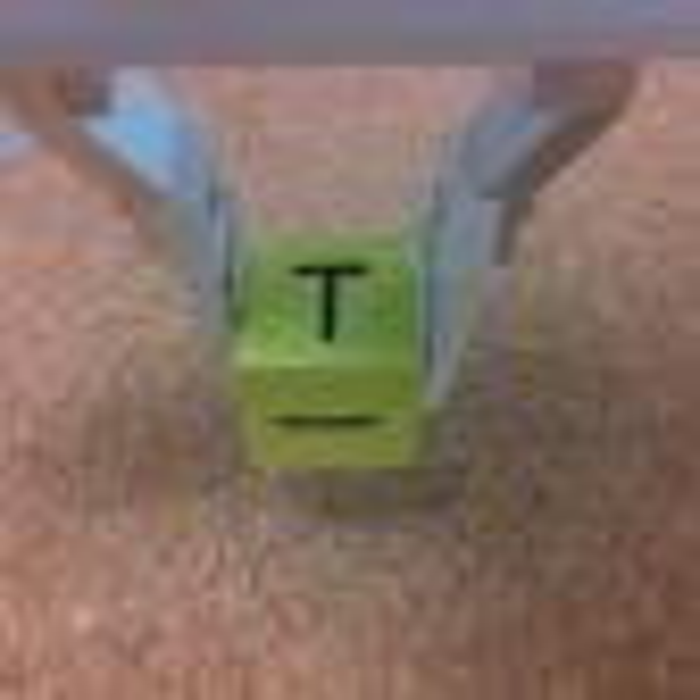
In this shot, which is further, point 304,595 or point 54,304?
point 54,304

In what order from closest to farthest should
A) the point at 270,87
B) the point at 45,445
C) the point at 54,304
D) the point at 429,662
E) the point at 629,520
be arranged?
the point at 429,662 < the point at 629,520 < the point at 45,445 < the point at 54,304 < the point at 270,87

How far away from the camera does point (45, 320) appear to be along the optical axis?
27.7 cm

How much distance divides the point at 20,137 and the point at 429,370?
0.229 metres

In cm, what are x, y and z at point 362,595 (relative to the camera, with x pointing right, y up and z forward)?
(0.1, -5.7, 20.6)

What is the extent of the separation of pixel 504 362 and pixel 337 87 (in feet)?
0.537

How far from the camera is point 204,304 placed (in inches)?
6.73

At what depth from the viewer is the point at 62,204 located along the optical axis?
0.319 m

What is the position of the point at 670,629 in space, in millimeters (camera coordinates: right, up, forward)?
(69, -62, 197)

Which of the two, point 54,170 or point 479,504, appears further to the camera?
point 54,170

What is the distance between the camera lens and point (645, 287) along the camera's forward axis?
272mm

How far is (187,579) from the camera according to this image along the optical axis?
211mm

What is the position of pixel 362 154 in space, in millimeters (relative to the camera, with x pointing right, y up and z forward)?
(2, 74, 329)

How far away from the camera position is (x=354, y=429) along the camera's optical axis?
195 millimetres

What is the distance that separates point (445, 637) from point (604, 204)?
0.168 m

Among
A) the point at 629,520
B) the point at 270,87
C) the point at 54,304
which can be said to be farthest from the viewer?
the point at 270,87

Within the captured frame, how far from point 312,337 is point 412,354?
20 millimetres

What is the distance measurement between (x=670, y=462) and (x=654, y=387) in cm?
2.6

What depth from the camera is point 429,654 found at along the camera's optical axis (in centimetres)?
19.6

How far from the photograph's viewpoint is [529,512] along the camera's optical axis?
0.219m

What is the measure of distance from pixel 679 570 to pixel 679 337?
0.077 meters

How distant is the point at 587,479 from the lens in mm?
225
